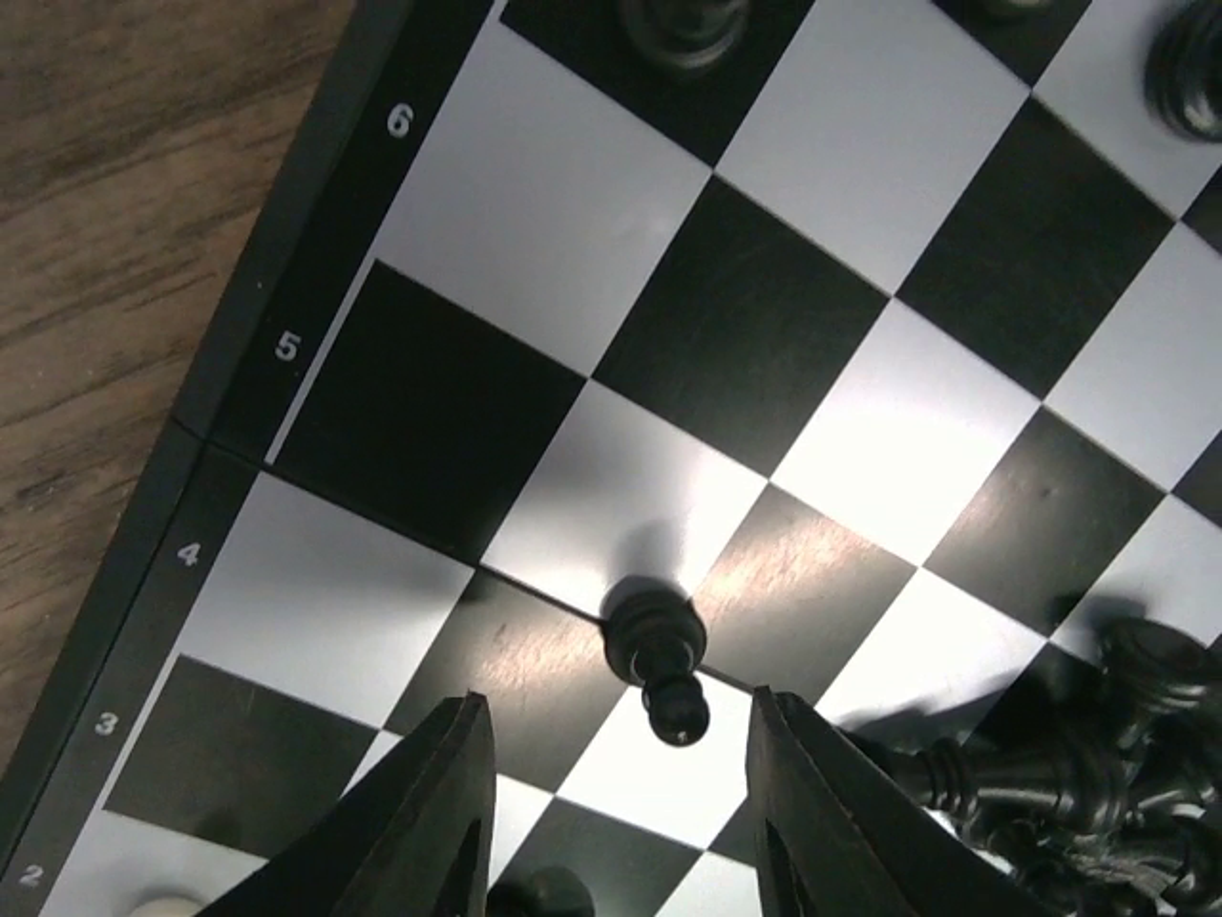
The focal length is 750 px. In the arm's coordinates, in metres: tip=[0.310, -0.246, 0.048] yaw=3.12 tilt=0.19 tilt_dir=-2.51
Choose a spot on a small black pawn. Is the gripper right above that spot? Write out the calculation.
Small black pawn: pixel (655, 639)
Spot straight below the gripper: (601, 645)
Gap right in the picture ≈ 0.008 m
Gap up in the picture ≈ 0.002 m
Picture right, in the arm's axes = (cos(yaw), sin(yaw)) = (cos(3.12), sin(3.12)) = (-1.000, 0.022)
Picture up, in the arm's axes = (-sin(yaw), cos(yaw)) = (-0.022, -1.000)
Move = gap right × picture right + gap up × picture up = 0.008 × (-1.000, 0.022) + 0.002 × (-0.022, -1.000) = (-0.008, -0.002) m
Goal = tip + move = (0.310, -0.246) + (-0.008, -0.002) = (0.302, -0.248) m
Distance to move = √((-0.008)² + (-0.002)²) = 0.008 m
Lined up (within 0.02 m)? 0.008 < 0.02, so yes
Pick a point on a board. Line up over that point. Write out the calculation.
Board: pixel (825, 335)
Spot straight below the gripper: (601, 645)
Gap right in the picture ≈ 0.034 m
Gap up in the picture ≈ 0.047 m
Picture right, in the arm's axes = (cos(yaw), sin(yaw)) = (cos(3.12), sin(3.12)) = (-1.000, 0.022)
Picture up, in the arm's axes = (-sin(yaw), cos(yaw)) = (-0.022, -1.000)
Move = gap right × picture right + gap up × picture up = 0.034 × (-1.000, 0.022) + 0.047 × (-0.022, -1.000) = (-0.035, -0.046) m
Goal = tip + move = (0.310, -0.246) + (-0.035, -0.046) = (0.275, -0.292) m
Distance to move = √((-0.035)² + (-0.046)²) = 0.058 m
Lined up to begin with (within 0.02 m)? 0.058 ≥ 0.02, so no
